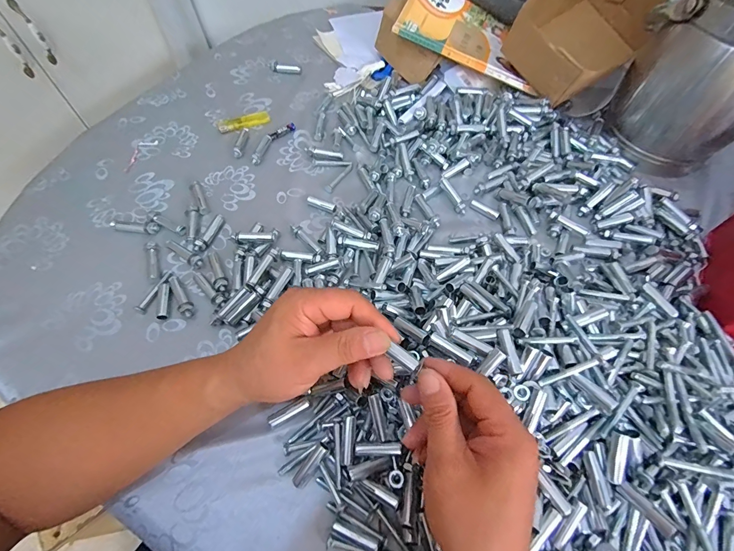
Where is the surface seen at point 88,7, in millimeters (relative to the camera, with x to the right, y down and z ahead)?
(-716, -686, 909)

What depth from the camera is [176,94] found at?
569mm

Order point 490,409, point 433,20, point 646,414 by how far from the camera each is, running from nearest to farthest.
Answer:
point 490,409 → point 646,414 → point 433,20

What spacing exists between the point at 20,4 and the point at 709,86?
1274 mm

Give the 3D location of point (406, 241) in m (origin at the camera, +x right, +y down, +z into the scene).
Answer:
(0.046, -0.040, 0.418)

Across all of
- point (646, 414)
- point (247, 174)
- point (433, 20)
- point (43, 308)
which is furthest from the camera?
point (433, 20)

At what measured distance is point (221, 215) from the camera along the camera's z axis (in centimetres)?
44.9

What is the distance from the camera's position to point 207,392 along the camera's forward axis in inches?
10.08

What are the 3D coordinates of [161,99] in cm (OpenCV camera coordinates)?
(-32.6, -27.9, 56.1)

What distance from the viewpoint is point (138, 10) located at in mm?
1019

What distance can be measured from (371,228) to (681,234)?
0.372 meters

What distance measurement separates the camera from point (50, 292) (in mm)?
388

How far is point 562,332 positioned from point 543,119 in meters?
0.359

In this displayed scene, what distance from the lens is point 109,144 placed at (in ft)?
1.638

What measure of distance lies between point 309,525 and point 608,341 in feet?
0.986

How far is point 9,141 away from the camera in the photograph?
98.9 cm

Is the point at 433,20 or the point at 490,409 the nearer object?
the point at 490,409

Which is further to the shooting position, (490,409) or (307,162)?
(307,162)

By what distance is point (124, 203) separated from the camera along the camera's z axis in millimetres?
451

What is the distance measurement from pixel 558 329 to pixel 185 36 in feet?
4.284

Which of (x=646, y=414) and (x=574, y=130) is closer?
(x=646, y=414)

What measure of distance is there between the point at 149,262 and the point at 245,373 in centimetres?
24.0

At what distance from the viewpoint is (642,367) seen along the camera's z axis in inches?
11.91
